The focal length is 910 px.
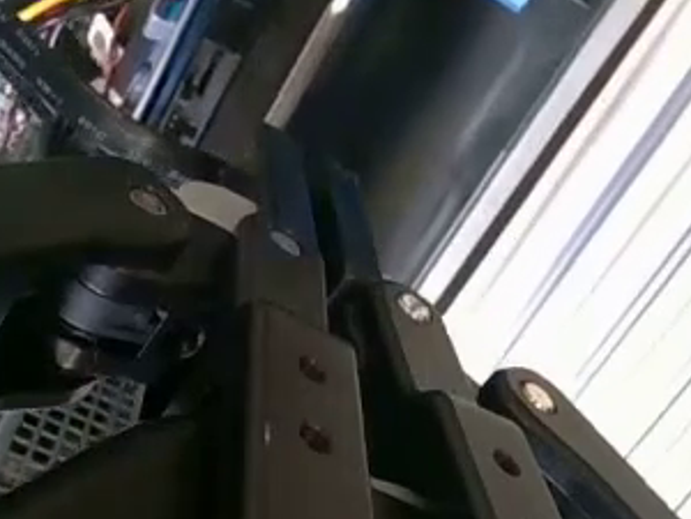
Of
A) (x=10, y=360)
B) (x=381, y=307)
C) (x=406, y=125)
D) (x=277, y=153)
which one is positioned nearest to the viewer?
(x=10, y=360)

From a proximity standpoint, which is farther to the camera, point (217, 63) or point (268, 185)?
point (217, 63)

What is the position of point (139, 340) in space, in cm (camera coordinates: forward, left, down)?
(10.7, 2.4, 1.0)

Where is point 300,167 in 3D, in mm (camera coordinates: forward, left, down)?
(148, 7, -15)

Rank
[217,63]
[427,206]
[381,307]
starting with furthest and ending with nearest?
[427,206] → [217,63] → [381,307]

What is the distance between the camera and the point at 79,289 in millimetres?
101

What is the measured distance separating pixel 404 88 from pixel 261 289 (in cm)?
18.6

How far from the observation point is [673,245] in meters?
0.390

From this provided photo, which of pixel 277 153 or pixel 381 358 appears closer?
pixel 381 358

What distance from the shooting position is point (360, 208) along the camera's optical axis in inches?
5.82

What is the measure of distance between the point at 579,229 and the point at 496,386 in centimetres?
28.0

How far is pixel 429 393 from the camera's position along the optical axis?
0.104m

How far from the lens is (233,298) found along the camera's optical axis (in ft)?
0.337

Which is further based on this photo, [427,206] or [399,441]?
[427,206]

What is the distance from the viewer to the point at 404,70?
291 millimetres

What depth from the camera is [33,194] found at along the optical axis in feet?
0.324

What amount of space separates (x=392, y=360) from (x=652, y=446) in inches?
14.11

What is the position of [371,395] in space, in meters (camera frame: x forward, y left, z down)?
(0.113, -0.003, 0.017)

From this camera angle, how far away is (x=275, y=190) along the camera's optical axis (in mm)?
137

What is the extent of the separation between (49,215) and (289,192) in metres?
0.047

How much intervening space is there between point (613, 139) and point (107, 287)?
11.85 inches

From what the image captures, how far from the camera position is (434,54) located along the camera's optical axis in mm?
272

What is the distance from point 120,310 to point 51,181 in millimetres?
17
